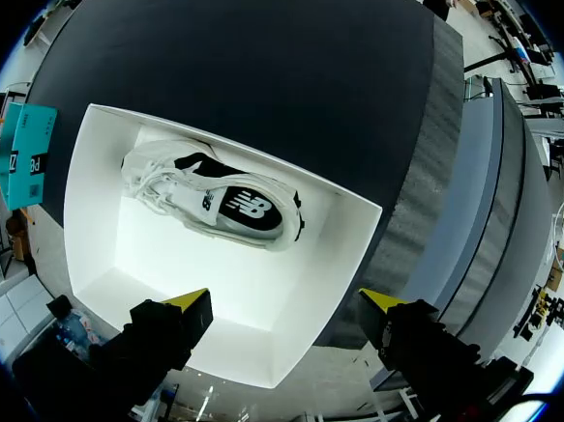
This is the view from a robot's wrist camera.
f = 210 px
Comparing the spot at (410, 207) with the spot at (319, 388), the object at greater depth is the spot at (319, 388).
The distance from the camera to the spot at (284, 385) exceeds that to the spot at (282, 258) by 106.0 centimeters.
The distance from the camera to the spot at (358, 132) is 30.6 centimeters.
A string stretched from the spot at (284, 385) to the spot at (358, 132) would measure 207.7 centimeters.
